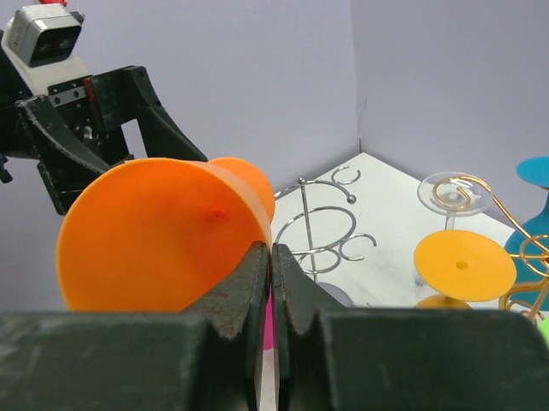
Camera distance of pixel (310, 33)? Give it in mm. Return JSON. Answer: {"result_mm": 830}
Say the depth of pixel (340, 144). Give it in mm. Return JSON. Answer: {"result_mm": 1040}
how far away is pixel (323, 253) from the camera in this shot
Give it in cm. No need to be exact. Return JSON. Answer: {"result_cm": 81}
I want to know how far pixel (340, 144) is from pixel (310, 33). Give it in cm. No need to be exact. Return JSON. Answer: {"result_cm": 32}
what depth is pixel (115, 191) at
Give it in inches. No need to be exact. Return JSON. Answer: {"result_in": 6}
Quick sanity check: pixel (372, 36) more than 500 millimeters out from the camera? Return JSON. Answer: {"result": true}
